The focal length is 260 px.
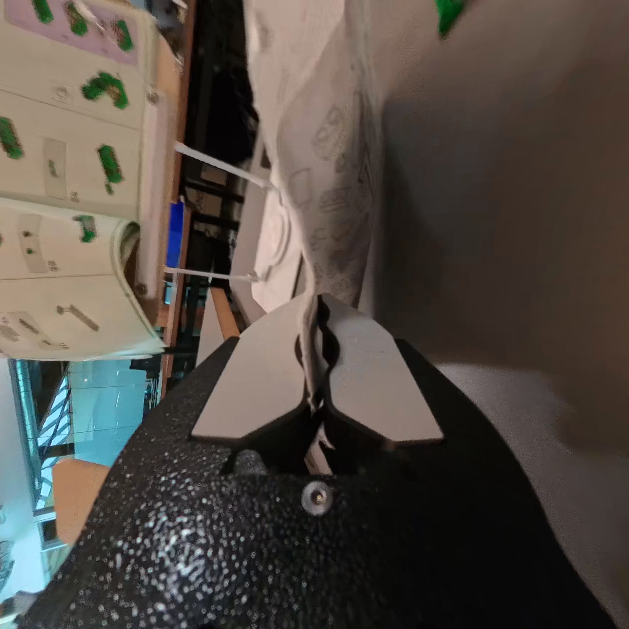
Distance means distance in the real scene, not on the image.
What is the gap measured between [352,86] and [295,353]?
0.096 meters

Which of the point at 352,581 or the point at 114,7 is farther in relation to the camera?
the point at 114,7

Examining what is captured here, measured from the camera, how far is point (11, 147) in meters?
0.252

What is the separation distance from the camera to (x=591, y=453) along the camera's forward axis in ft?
0.339

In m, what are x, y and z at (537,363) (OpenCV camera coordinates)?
(0.101, 0.022, 0.120)

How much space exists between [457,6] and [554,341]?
209 millimetres

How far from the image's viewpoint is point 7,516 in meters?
4.165

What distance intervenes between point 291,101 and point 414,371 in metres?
0.089

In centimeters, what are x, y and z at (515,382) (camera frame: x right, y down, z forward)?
(9.7, 3.3, 12.7)

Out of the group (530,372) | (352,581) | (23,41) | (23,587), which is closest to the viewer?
(352,581)

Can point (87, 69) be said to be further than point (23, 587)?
No

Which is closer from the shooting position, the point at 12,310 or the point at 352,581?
the point at 352,581

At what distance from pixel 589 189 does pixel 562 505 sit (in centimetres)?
13.1

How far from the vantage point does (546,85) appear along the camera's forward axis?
12.5 centimetres

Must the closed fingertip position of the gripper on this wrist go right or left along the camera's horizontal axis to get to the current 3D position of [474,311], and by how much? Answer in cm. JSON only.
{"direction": "right", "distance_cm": 8.8}

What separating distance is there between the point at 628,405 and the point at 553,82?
14.4cm

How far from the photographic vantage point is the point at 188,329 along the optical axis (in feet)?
6.274

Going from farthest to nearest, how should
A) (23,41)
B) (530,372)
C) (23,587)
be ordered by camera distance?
(23,587) → (23,41) → (530,372)

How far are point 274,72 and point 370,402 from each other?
0.096 meters

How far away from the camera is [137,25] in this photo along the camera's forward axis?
0.253 m

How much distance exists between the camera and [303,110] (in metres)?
0.081

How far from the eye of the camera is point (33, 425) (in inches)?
157.61

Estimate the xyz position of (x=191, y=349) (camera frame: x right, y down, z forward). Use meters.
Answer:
(-0.861, 0.245, 1.852)

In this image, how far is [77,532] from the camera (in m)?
0.660

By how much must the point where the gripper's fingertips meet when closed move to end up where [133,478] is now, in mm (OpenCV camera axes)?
(-38, 44, -88)

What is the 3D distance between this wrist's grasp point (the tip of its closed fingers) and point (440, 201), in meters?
0.105

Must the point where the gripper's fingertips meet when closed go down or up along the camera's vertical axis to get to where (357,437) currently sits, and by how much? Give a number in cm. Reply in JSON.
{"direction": "down", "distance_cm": 4.0}
